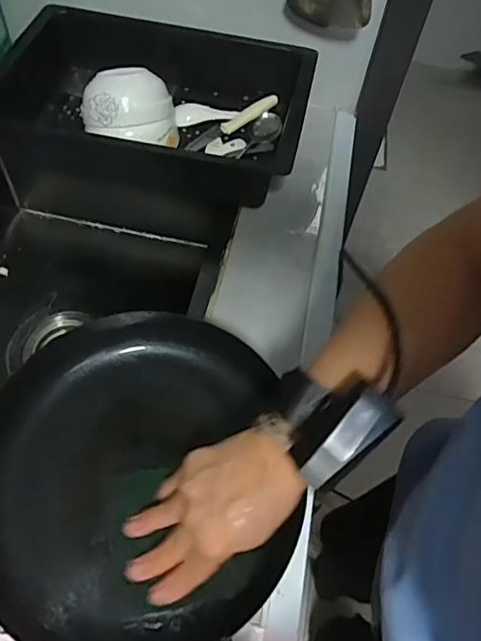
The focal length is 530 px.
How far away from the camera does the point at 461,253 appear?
326mm

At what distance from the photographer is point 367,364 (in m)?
0.363

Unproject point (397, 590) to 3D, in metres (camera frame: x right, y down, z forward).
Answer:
(0.087, 0.148, 0.319)

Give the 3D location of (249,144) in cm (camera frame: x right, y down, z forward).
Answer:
(1.1, -22.8, 65.6)

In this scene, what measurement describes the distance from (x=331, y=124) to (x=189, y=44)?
0.737 feet

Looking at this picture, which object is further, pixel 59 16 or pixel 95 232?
pixel 95 232

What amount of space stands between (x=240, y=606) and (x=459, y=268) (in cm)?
26.3

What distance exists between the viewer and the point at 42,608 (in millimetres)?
385

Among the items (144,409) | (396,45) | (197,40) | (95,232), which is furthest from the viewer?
(95,232)

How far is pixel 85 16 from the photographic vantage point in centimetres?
65.3

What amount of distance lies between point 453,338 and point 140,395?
25.9 centimetres

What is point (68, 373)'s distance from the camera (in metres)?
0.456

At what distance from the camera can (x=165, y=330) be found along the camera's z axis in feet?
1.599

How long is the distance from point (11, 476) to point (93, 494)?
0.208 feet

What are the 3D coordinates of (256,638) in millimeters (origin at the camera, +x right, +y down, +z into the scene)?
(11, 223, 412)

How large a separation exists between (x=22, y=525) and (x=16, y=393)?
9.8 centimetres

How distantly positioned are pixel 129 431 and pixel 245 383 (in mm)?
107

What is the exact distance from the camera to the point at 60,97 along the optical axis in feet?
2.227

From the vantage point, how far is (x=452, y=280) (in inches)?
13.26

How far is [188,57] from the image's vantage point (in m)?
0.669

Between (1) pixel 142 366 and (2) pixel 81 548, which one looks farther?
(1) pixel 142 366

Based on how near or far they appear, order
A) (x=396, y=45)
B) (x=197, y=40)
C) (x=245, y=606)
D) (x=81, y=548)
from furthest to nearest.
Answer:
(x=197, y=40) > (x=396, y=45) > (x=81, y=548) > (x=245, y=606)

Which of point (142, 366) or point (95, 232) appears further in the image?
point (95, 232)
